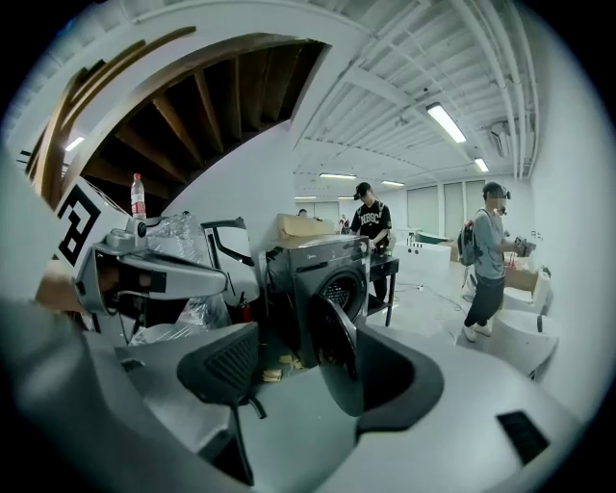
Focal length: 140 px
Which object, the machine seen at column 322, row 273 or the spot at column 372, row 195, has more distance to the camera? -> The spot at column 372, row 195
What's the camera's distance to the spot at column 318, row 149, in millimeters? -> About 2811 mm
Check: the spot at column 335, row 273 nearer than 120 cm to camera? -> Yes
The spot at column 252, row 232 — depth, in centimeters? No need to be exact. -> About 177 cm
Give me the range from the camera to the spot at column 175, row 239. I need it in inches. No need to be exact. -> About 18 in
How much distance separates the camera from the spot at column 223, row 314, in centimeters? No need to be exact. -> About 75 cm
